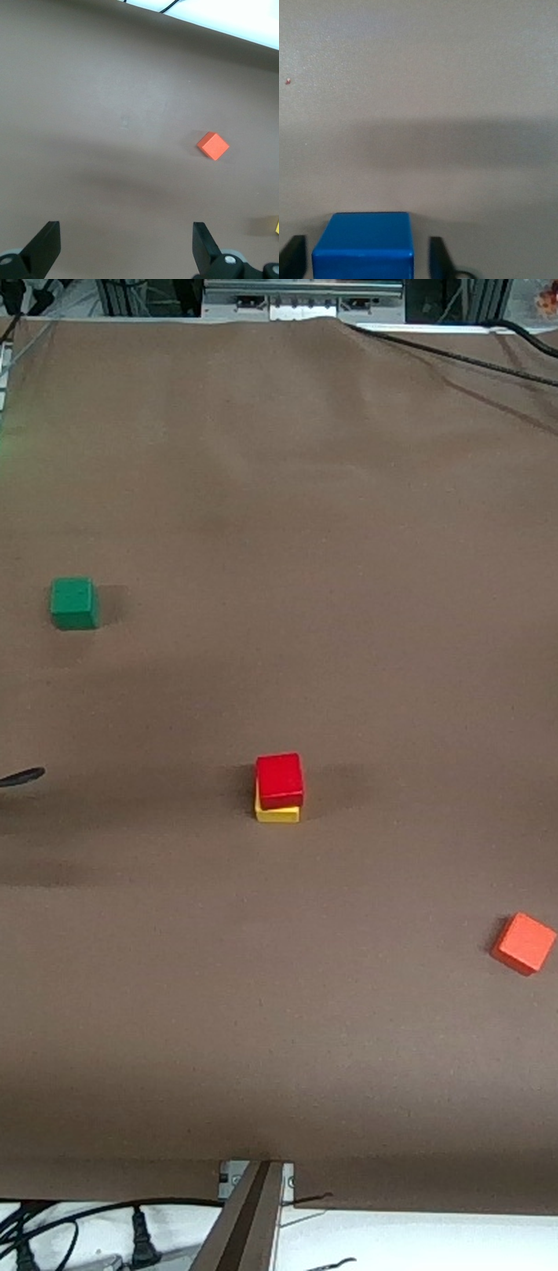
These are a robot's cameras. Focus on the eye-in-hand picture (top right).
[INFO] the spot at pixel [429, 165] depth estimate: 7 inches
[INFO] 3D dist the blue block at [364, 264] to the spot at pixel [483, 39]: 6 inches
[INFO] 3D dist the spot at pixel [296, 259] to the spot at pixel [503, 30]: 7 inches
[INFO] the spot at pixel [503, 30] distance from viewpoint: 7 inches
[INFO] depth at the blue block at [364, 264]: 5 inches
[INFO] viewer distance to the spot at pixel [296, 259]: 5 inches
